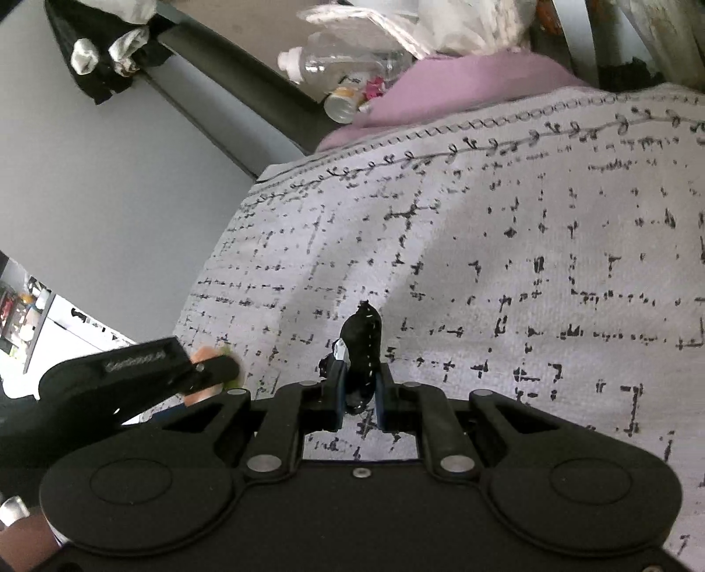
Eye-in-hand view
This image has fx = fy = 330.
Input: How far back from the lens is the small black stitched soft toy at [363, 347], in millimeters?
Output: 135 mm.
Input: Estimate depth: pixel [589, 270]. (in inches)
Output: 5.4 in.
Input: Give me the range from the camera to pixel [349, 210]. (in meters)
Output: 0.283 m.
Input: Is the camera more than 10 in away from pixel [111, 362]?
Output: No.
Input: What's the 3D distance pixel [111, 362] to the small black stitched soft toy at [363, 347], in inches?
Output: 4.5 in.
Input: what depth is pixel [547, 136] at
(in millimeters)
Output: 190 mm.
